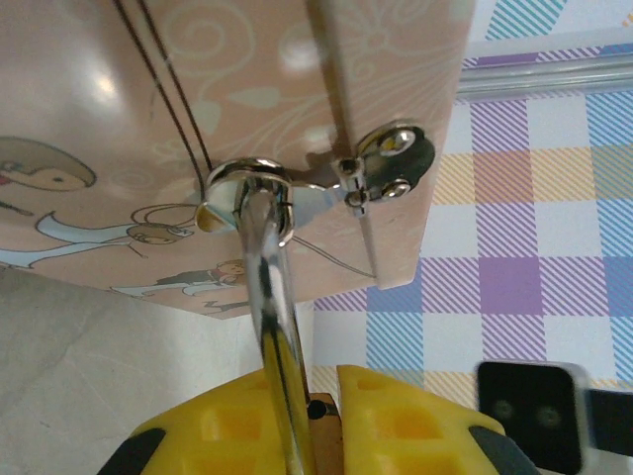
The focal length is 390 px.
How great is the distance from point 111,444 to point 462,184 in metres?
0.607

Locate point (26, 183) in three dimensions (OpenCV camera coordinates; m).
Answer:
(-0.043, -0.008, 0.058)

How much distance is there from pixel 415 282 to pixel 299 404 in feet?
1.935

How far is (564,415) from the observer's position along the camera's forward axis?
0.156 m

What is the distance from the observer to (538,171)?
2.022 feet

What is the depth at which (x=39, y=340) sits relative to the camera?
0.423 ft

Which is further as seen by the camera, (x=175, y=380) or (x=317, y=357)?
(x=317, y=357)

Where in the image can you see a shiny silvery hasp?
[391,163]

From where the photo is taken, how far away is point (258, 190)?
6.1 centimetres

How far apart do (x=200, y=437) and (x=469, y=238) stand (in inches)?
24.26

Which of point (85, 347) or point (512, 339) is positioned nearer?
point (85, 347)

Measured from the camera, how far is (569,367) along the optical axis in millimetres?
160

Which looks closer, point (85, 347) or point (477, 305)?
point (85, 347)

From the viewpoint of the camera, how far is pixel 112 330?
163 mm

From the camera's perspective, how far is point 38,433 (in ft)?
0.421

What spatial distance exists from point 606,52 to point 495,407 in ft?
2.172

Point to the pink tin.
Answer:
(149,110)

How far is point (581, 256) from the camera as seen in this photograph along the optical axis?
58.1 centimetres

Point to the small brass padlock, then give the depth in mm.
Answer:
(278, 341), 59 mm

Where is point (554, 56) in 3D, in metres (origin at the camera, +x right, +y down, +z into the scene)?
(0.381, -0.284, 0.601)
